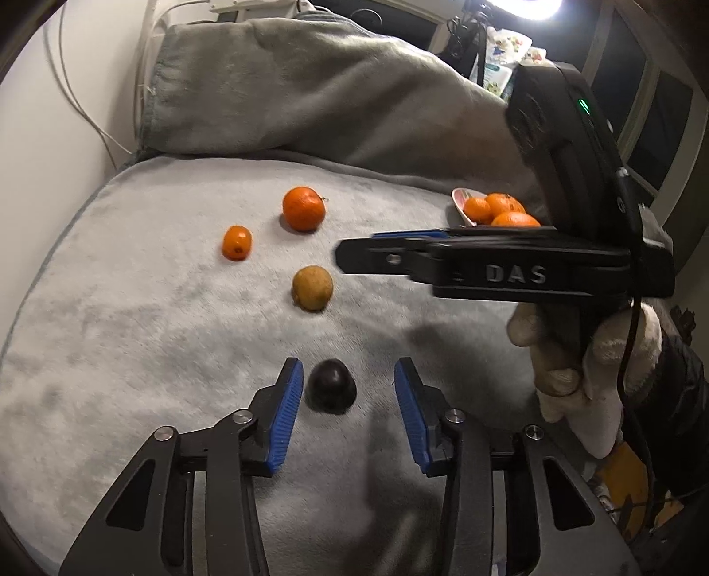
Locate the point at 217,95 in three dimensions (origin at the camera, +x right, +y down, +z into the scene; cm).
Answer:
(-16.2, -24.5, 24.0)

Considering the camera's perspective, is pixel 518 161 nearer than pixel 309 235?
No

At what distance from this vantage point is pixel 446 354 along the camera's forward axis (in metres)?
0.182

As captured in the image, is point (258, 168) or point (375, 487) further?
point (258, 168)

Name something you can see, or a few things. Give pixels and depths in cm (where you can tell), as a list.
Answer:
- dark plum [331,387]: 12.7 cm
- bunched grey blanket [309,97]: 26.6 cm
- larger mandarin [304,208]: 22.0 cm
- brown kiwi-like fruit [312,287]: 17.4 cm
- flowered plate [461,204]
- ring light [527,6]

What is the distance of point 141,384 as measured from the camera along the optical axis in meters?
0.109

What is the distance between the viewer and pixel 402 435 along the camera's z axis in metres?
0.134

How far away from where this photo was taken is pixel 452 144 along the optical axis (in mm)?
344

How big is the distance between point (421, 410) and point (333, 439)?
2.55 inches

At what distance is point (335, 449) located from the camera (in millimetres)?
120

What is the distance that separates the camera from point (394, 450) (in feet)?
0.415

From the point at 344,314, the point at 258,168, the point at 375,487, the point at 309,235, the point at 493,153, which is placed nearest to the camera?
the point at 375,487

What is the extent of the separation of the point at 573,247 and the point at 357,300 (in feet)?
0.487

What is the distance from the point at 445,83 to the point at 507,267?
34.8 cm

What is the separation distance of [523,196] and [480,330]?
394mm

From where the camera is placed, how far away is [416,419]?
3.15 inches

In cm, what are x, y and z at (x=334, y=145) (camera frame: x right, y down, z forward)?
(-2.0, -20.8, 34.0)

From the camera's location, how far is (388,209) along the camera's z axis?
306 mm
